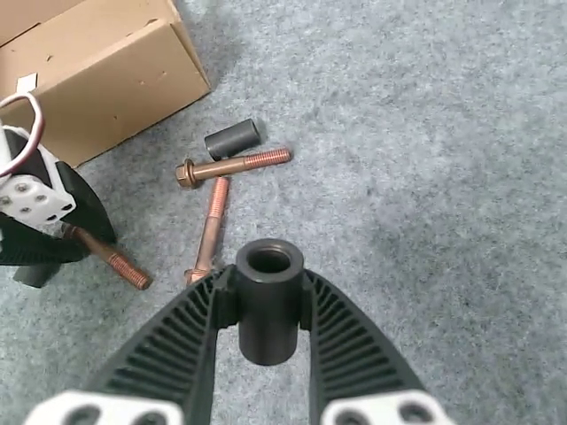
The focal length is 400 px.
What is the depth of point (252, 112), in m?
0.289
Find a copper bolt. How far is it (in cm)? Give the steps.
Position in the image: (190, 173)
Edge pixels: (176, 175), (288, 161)
Size in the image = √((288 − 176)² + (175 − 161)²) = 113 px
Physical size ≈ 7.4 cm
Depth = focal length × physical size ÷ size in the image = 400 × 7.4 ÷ 113 = 26.2 cm
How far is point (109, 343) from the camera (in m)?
0.244
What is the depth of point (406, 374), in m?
0.085
